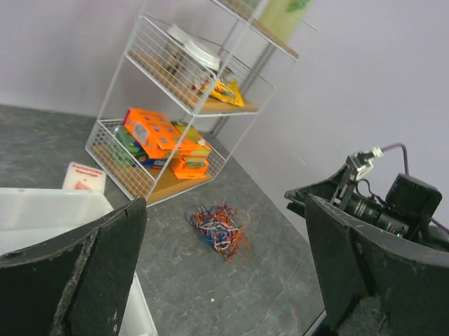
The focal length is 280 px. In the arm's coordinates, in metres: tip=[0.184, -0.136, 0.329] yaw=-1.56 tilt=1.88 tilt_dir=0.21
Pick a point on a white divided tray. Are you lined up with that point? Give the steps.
White divided tray: at (35, 215)
Spot straight below the gripper: below the picture
Gap right in the picture: about -0.155 m
Gap up in the picture: about 0.195 m
Picture right, in the arm's axes = (cos(yaw), sin(yaw)) = (cos(-1.56), sin(-1.56)) = (0.011, -1.000)
Picture up, in the arm's axes = (-sin(yaw), cos(yaw)) = (1.000, 0.011)
Move = gap right * picture right + gap up * picture up = -0.155 * (0.011, -1.000) + 0.195 * (1.000, 0.011) = (0.193, 0.157) m
Goal = tip + move = (0.184, -0.136) + (0.193, 0.157) = (0.377, 0.021) m
Length of the move = sqrt(0.193^2 + 0.157^2) = 0.249 m
Lined up (within 0.02 m)? 0.249 >= 0.02, so no
